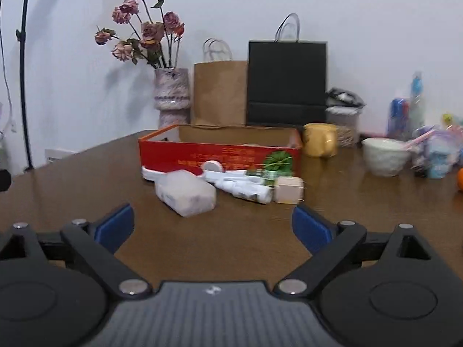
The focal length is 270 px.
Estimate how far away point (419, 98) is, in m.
0.717
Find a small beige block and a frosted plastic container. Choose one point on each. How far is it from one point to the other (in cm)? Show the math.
Small beige block: pixel (288, 189), depth ≈ 41.8 cm
Frosted plastic container: pixel (185, 193), depth ≈ 38.6 cm
Gap across the image ≈ 16.0 cm
Depth gap = 41.8 - 38.6 = 3.2 cm
Straight-line distance = √(gap across the image² + depth gap²) = √(16.0² + 3.2²) = 16.3 cm
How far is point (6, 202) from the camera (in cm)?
38.7
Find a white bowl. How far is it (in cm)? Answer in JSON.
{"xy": [385, 155], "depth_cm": 50.3}
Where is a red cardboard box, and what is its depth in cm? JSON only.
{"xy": [216, 155], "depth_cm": 53.0}
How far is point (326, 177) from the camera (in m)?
0.537
